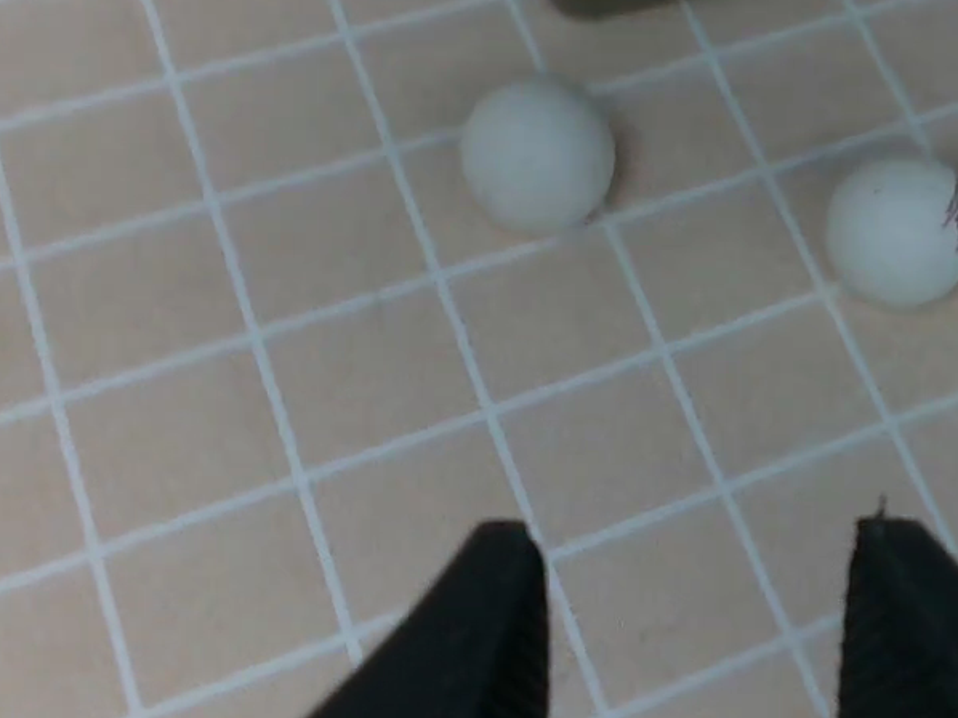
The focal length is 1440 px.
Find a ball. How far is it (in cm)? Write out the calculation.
Pixel: (540, 143)
Endpoints: (514, 84), (563, 230)
Apparent span = √((563 - 514)² + (230 - 84)²) = 154 px
True span ≈ 3.9 cm
Distance from the camera = focal length × true span / apparent span = 1440 × 3.9 / 154 = 36.5 cm
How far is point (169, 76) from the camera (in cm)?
39.3
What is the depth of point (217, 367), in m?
0.358
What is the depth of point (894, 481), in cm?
36.7
